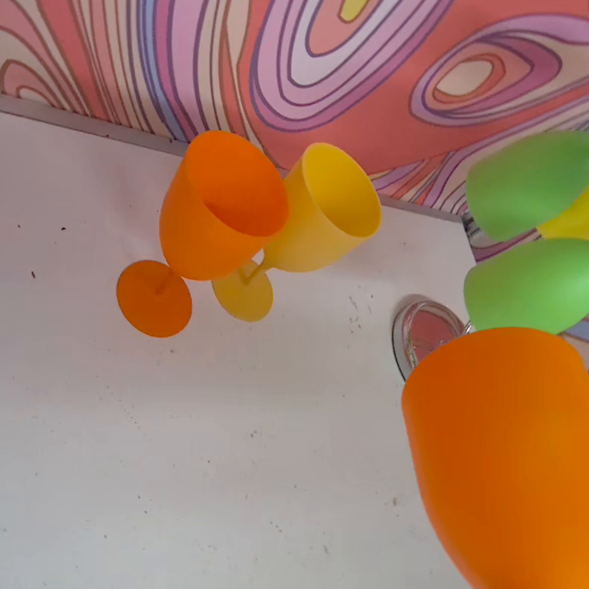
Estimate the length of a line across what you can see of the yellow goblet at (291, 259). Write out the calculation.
Real size ≈ 18.4 cm
Edge pixels: (248, 321), (358, 165)
Apparent size = √((358 - 248)² + (321 - 165)²) = 191 px
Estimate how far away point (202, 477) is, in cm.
44.1
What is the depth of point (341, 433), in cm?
54.1
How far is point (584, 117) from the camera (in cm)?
70.3
